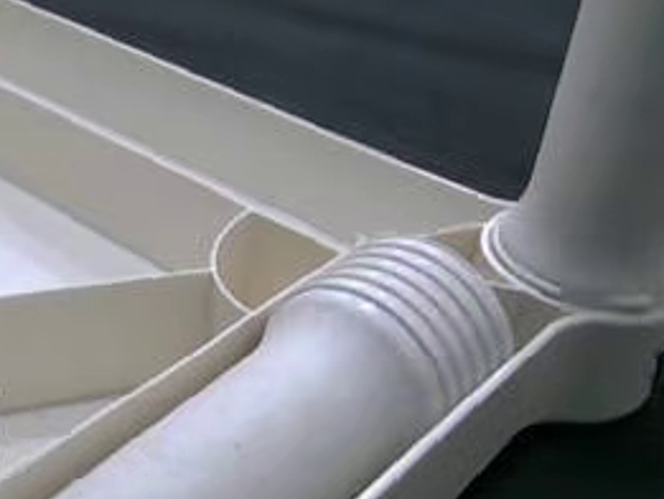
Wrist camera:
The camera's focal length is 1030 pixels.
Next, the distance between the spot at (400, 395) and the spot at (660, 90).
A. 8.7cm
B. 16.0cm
A.
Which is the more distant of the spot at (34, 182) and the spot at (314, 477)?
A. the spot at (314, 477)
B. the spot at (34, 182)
B.
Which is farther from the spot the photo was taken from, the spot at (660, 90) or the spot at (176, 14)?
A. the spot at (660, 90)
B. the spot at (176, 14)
B.
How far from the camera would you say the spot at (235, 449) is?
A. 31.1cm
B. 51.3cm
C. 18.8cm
C.
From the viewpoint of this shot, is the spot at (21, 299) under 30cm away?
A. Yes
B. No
A.
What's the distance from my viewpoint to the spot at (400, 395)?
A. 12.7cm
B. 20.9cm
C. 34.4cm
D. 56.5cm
B.
